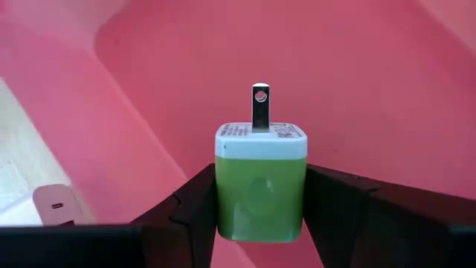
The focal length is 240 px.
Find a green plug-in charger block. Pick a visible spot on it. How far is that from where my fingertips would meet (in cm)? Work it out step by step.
Where the fingertips would meet: pixel (261, 175), depth ≈ 10.9 cm
Green plug-in charger block: pixel (260, 147), depth ≈ 8.0 cm
Forward = object depth − fingertip depth = 8.0 − 10.9 = -2.9 cm
Right of the fingertips ≈ -0.3 cm
Down from the fingertips ≈ -1.4 cm
Distance = √(forward² + right² + down²) = √((-2.9)² + (-0.3)² + (-1.4)²) = 3.2 cm
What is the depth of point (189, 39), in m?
0.15
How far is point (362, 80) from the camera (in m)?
0.14
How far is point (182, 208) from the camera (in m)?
0.07
